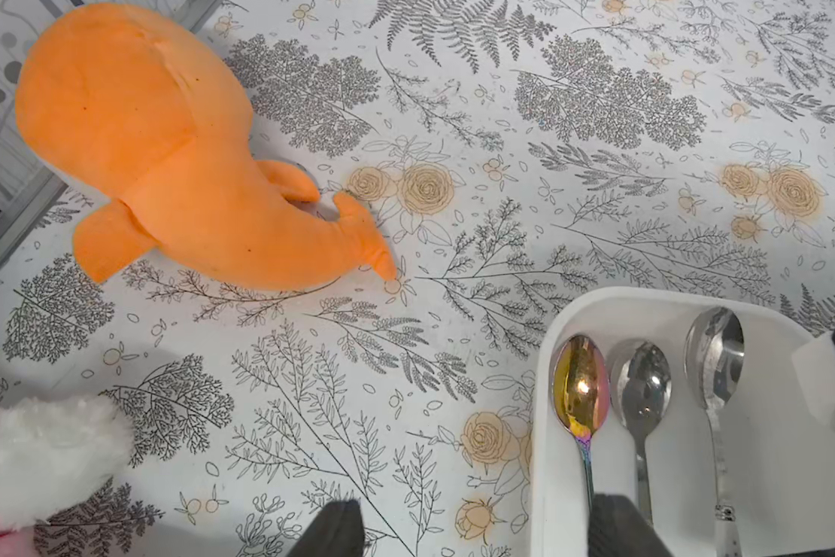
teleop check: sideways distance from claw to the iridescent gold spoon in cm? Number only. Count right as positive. +6.1
